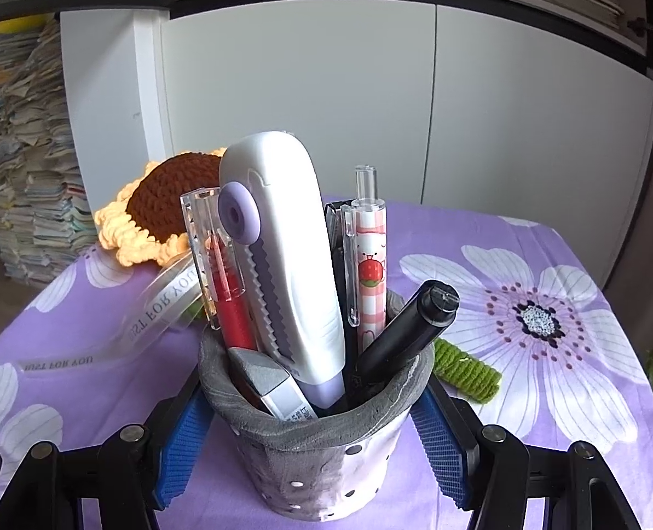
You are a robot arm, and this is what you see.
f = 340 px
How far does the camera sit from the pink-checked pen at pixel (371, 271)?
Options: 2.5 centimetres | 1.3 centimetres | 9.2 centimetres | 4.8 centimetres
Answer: 9.2 centimetres
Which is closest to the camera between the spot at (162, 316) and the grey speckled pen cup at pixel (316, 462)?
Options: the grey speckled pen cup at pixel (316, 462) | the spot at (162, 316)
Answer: the grey speckled pen cup at pixel (316, 462)
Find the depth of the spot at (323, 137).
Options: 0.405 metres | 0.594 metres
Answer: 0.594 metres
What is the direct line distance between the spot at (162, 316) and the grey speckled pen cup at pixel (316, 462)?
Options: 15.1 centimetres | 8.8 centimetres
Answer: 15.1 centimetres
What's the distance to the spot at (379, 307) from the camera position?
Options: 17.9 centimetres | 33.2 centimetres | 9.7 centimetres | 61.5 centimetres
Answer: 9.7 centimetres
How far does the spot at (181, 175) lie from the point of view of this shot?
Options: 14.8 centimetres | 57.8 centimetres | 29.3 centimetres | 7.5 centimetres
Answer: 29.3 centimetres
